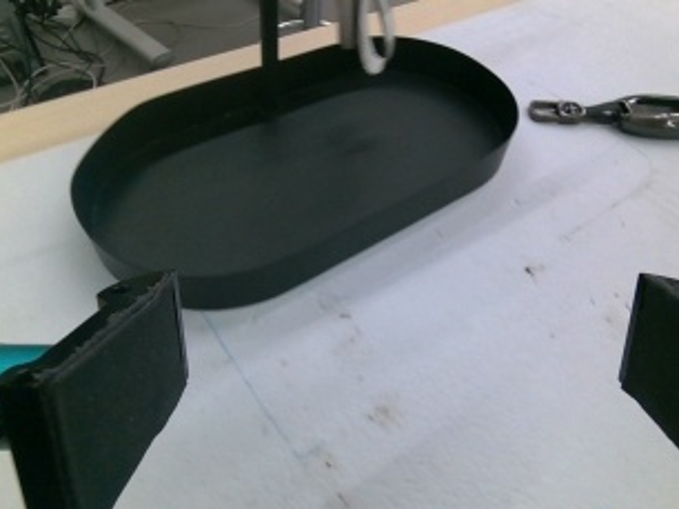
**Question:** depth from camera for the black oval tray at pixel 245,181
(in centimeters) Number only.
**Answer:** 30.8

